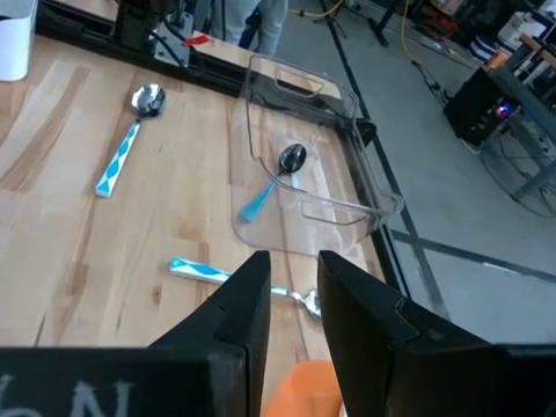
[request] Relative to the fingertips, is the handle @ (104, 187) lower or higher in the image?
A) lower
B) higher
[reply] B
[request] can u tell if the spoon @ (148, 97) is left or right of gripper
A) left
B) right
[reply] A
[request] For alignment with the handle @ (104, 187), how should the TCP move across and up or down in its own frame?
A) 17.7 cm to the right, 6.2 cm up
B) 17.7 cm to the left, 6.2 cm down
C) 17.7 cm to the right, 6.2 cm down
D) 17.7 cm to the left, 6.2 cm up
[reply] B
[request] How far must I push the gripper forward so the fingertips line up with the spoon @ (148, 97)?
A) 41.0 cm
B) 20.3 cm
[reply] A
